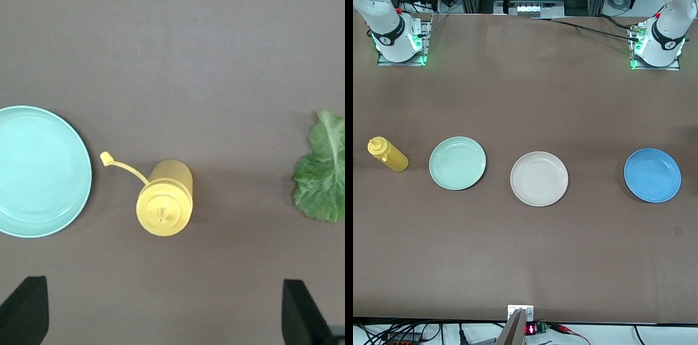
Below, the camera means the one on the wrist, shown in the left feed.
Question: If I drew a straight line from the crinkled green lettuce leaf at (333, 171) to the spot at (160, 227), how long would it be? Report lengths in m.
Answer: 0.281 m

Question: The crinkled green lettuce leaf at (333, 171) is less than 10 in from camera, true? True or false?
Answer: false

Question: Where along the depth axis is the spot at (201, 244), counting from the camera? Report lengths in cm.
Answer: 62.8 cm

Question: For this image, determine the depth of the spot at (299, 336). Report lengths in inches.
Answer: 5.0 in

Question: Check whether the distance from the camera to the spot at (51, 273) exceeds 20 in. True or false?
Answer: true

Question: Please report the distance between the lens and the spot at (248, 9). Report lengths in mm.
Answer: 554 mm

